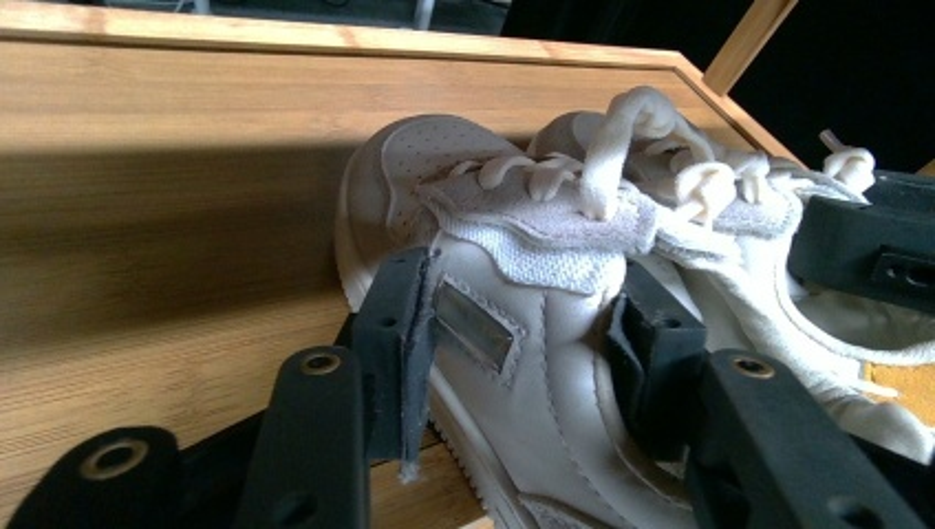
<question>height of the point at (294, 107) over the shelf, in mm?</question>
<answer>0</answer>
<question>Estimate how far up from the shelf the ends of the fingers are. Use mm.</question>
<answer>41</answer>
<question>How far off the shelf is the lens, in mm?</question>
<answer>125</answer>
